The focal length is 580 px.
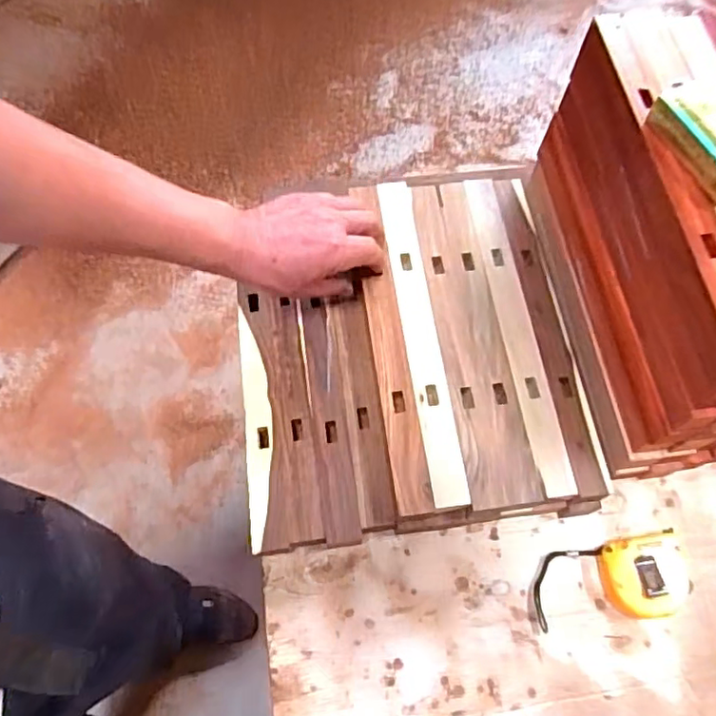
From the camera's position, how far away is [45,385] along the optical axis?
133.1 centimetres

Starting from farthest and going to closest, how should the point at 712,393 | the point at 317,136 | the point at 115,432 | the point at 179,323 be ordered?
1. the point at 317,136
2. the point at 179,323
3. the point at 115,432
4. the point at 712,393

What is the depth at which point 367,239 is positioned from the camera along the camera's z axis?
19.84 inches

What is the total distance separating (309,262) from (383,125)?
1.33 m

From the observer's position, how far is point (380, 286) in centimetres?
54.0

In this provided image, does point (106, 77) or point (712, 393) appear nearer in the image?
point (712, 393)

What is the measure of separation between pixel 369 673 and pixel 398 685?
2.5cm

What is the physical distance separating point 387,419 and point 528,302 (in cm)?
18.0

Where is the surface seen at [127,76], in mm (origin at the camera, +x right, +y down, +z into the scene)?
(-656, -804, 1726)

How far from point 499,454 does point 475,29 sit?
180.8 centimetres

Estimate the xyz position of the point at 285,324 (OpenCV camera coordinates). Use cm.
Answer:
(-6.8, -3.1, 56.2)

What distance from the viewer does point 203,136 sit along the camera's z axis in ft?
5.47

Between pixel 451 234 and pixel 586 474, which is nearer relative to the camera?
pixel 586 474

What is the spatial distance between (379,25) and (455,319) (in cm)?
165.2

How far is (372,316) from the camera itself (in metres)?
0.54

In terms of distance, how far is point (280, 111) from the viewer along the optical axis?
5.541ft

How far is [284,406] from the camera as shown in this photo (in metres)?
0.53

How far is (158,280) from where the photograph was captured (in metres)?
1.47

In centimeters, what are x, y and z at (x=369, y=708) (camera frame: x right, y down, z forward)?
(0.9, 27.7, 45.2)

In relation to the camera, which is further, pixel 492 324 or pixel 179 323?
pixel 179 323

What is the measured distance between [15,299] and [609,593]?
1.44 meters

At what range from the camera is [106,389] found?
133.2 cm

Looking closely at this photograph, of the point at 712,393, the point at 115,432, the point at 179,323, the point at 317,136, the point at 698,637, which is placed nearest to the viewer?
the point at 712,393
